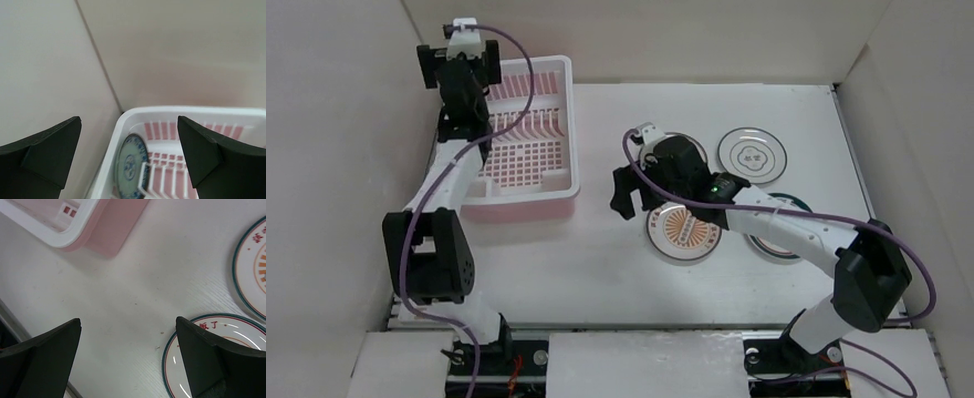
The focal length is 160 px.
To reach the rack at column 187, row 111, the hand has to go right.
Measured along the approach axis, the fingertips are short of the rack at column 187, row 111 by 119 mm.
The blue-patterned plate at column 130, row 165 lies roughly 238 mm from the fingertips.
